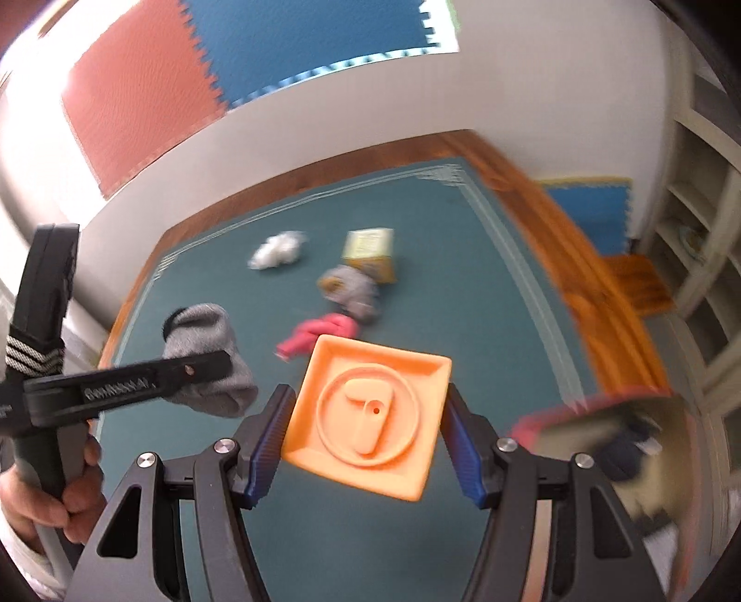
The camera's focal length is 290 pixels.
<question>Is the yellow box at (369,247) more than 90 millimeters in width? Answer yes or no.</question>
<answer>no</answer>
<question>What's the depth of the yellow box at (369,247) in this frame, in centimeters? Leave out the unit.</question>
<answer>31.8</answer>
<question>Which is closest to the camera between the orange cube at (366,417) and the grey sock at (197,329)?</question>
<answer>orange cube</answer>
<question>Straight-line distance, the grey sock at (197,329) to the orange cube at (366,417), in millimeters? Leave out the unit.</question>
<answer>154</answer>
